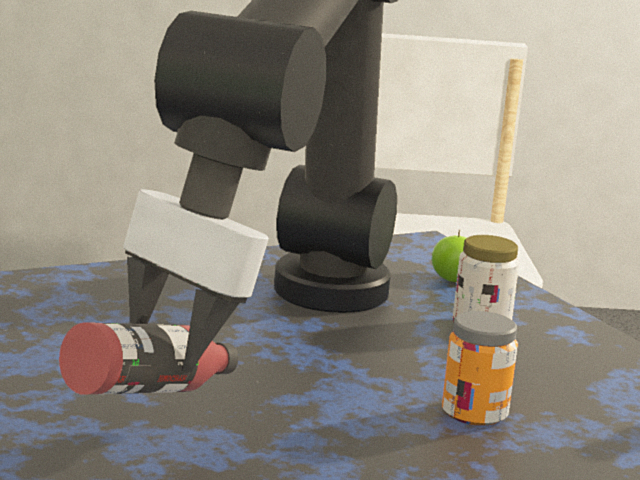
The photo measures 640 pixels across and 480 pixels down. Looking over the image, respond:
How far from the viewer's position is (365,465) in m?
1.263

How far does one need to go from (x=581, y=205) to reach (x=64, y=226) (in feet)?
4.657

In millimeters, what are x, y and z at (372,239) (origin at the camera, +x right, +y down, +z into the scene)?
(62, -1, 1612)

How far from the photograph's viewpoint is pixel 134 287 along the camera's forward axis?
124.5 centimetres

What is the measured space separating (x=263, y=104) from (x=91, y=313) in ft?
1.677

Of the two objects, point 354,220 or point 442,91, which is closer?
point 354,220

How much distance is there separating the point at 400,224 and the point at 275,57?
1.799m

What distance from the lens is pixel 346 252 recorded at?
1622mm

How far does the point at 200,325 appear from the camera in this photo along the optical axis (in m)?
1.197

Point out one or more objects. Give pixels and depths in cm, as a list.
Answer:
- bottle [137,359]: 117.1 cm

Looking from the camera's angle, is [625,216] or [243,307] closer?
[243,307]

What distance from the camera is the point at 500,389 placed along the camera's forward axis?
1.351 metres

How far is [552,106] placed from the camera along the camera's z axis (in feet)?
12.145

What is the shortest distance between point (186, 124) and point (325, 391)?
361 millimetres

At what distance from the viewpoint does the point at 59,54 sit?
3.599 metres

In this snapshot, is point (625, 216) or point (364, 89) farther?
point (625, 216)

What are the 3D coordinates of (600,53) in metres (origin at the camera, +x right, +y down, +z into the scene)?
(0.747, -0.497, 3.663)

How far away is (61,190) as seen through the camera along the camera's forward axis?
12.182ft
